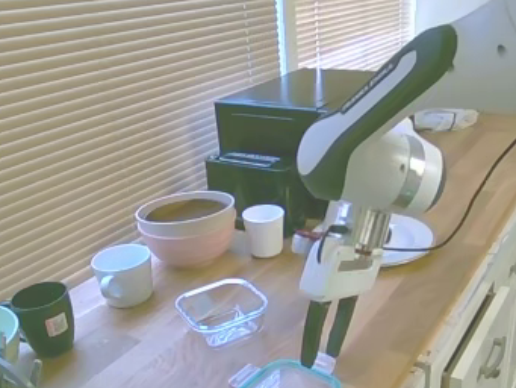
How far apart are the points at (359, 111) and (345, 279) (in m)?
0.259
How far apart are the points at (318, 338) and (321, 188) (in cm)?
22.0
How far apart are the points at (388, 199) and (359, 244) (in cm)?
11.7
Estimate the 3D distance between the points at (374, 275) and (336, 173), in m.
0.282
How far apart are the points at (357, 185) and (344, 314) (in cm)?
26.1
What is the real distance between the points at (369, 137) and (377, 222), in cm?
19.0
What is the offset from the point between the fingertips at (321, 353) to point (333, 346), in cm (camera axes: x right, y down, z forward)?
2.0, -0.5, 3.5
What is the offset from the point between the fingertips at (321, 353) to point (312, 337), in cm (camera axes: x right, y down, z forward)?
-1.5, -3.1, -5.3
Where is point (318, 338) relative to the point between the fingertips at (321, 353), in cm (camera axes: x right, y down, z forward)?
-0.7, -3.0, -5.7
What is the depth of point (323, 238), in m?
0.736
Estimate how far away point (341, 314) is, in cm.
88.0
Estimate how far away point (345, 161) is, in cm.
65.2
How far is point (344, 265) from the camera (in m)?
0.790
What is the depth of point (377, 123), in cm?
59.9
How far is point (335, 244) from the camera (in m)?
0.746
